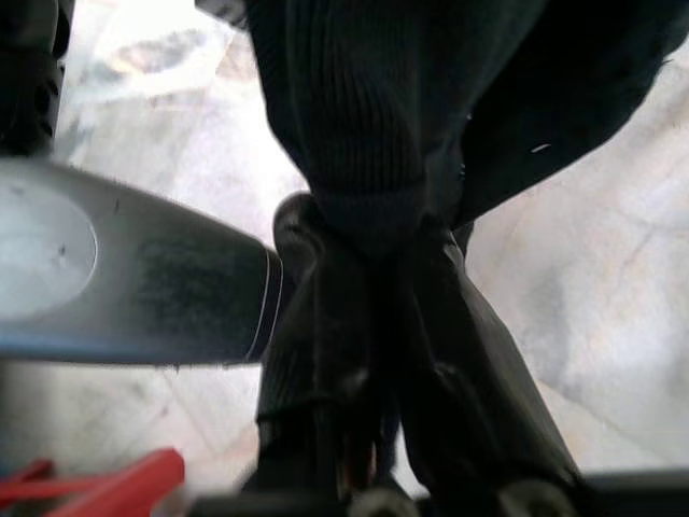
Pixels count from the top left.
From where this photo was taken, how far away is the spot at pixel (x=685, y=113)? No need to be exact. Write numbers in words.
seventy-one centimetres
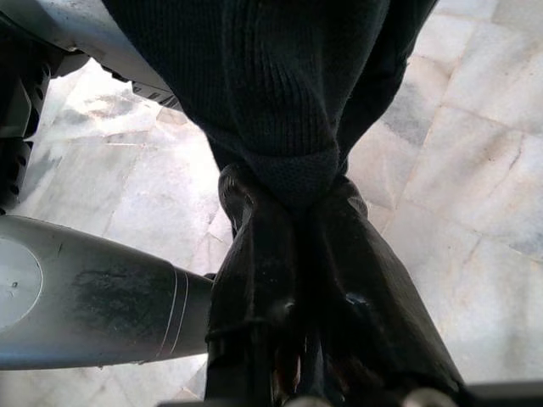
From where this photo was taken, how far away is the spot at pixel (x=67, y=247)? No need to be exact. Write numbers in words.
twenty centimetres
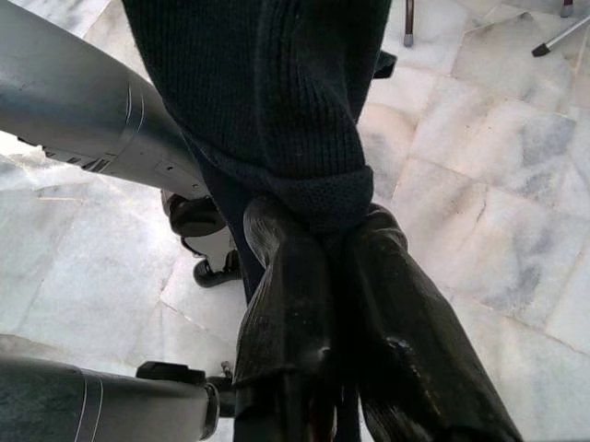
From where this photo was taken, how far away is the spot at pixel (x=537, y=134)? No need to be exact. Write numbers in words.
eighty-nine centimetres
